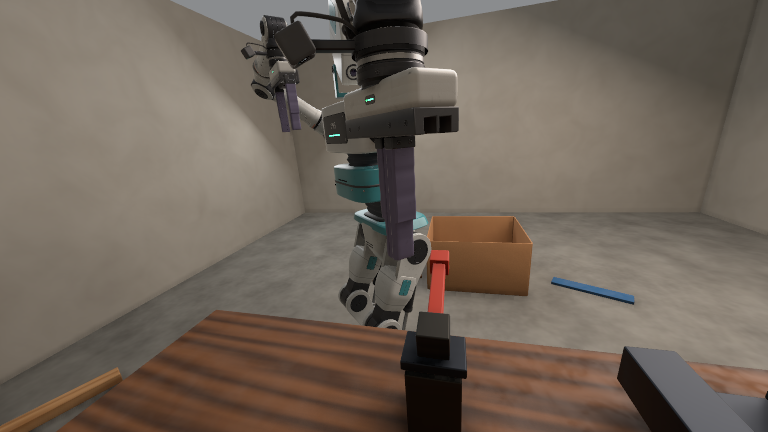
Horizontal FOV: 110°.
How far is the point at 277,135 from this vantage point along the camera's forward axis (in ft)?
12.493

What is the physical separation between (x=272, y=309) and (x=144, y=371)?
164.6cm

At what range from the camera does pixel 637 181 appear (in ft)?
10.720

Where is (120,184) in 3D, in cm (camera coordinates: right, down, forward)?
(-195.6, -23.4, 202.1)

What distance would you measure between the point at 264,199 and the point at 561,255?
11.112ft

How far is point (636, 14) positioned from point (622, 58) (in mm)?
405

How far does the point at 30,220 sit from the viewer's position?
1593mm

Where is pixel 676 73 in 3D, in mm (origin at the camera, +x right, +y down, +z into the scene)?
(3109, -1515, 2894)

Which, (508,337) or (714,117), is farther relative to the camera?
(714,117)

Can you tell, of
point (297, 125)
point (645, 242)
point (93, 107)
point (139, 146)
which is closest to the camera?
point (297, 125)

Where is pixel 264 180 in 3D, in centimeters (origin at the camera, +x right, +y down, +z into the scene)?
(-155.8, -46.3, 355.0)

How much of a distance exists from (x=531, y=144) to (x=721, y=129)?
6.091 feet

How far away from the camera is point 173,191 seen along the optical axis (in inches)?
94.58

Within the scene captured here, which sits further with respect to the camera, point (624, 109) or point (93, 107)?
point (624, 109)

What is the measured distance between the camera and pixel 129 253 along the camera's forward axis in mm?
2078

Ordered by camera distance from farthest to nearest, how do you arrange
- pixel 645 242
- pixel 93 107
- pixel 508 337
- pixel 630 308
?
pixel 645 242, pixel 93 107, pixel 630 308, pixel 508 337

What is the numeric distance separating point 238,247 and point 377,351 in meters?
3.157

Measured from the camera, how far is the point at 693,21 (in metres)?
2.747

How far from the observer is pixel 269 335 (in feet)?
1.640

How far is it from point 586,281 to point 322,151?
3.532 m

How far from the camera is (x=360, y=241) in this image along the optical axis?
4.249ft

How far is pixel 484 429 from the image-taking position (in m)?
0.318
